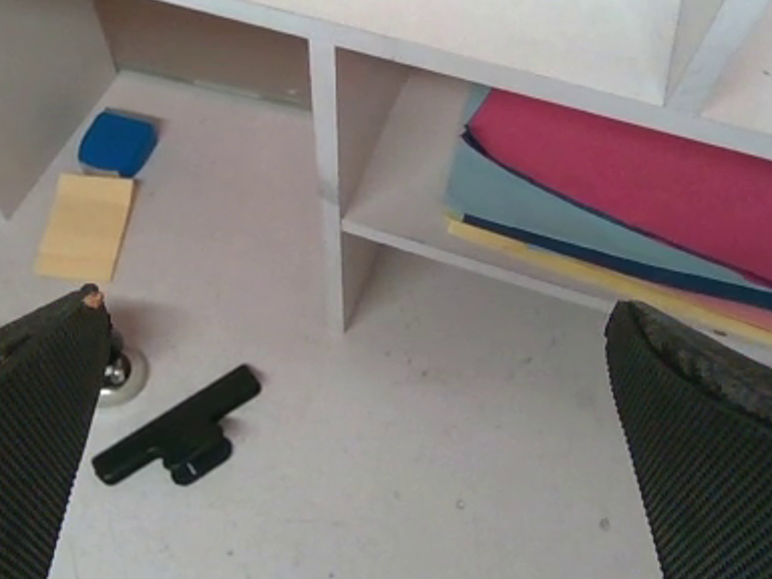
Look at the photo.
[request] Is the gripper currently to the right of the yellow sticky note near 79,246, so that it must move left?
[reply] Yes.
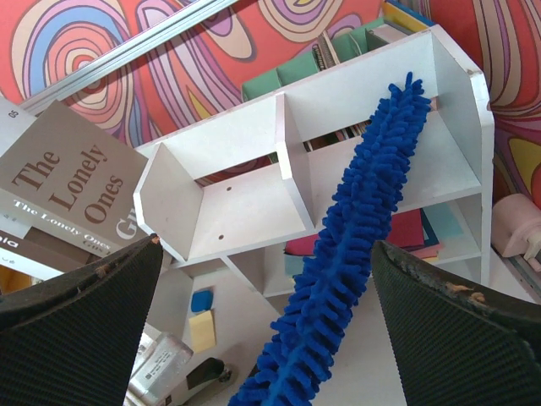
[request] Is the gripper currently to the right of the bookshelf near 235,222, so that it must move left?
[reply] Yes.
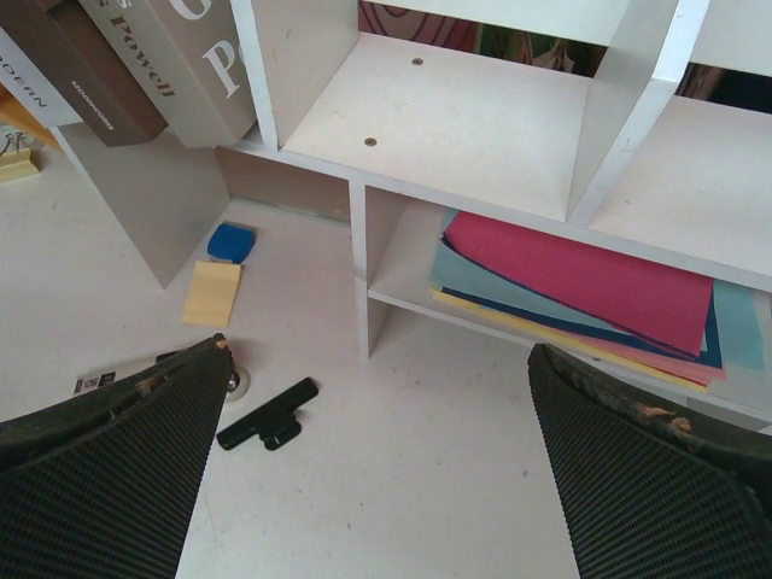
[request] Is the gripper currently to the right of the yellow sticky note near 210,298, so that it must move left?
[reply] Yes.
